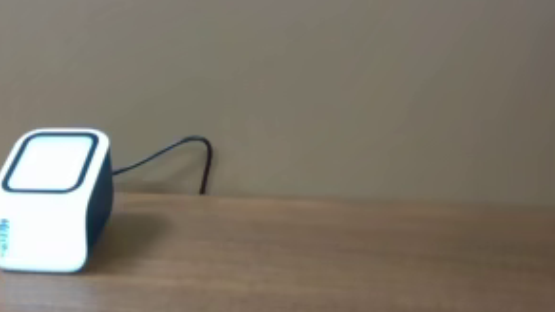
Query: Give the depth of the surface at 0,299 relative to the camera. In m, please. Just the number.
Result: 0.449
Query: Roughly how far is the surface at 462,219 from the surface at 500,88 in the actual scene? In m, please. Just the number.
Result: 0.122
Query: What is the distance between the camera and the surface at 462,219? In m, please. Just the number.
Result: 0.585
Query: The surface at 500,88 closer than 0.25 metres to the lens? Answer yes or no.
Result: No.
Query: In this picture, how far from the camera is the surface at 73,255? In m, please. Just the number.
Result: 0.478
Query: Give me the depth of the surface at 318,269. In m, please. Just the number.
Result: 0.500
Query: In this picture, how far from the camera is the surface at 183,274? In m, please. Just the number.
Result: 0.486
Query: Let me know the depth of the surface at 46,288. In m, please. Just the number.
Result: 0.465
